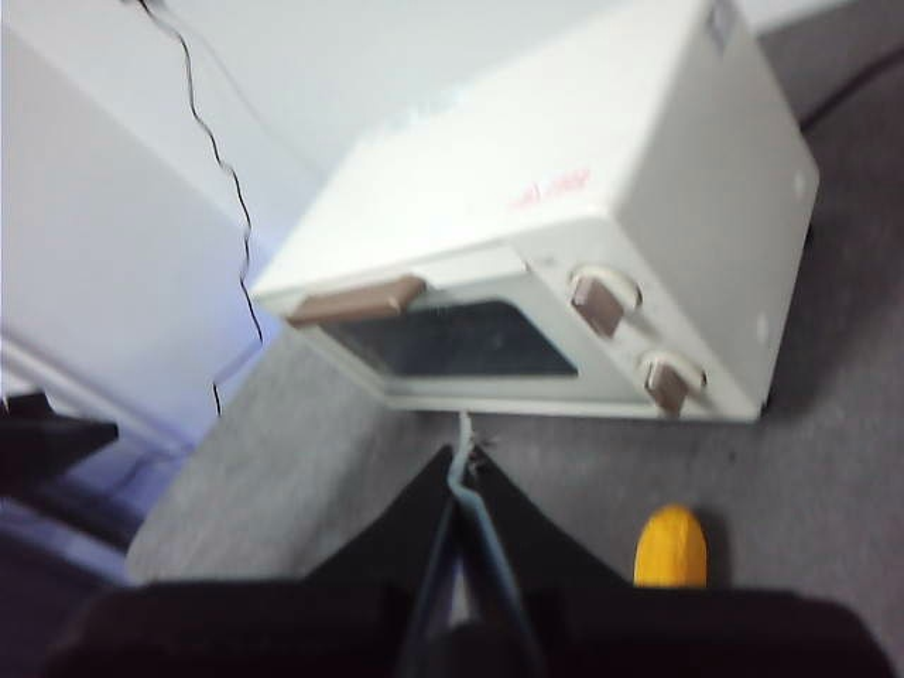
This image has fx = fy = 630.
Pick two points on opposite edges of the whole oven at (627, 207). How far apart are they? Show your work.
Actual size: about 39.3 cm
Endpoints: (318, 197), (811, 213)
Size in the image = sqrt((811 - 318)^2 + (213 - 197)^2) = 493 px
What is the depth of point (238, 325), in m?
1.216
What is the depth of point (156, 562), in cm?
78.9
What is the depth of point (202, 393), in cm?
118.7
